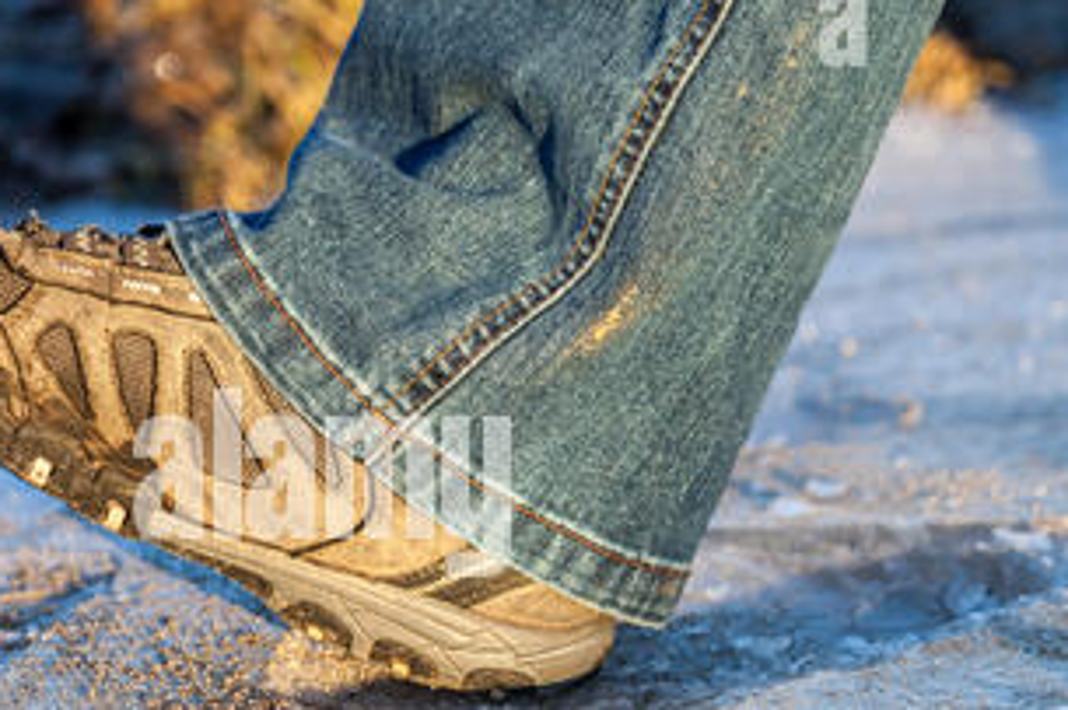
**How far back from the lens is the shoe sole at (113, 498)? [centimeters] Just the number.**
77.6

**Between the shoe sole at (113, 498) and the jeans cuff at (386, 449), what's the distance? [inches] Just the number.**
3.7

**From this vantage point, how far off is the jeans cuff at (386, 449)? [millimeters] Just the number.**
739

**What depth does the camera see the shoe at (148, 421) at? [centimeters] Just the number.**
77.4

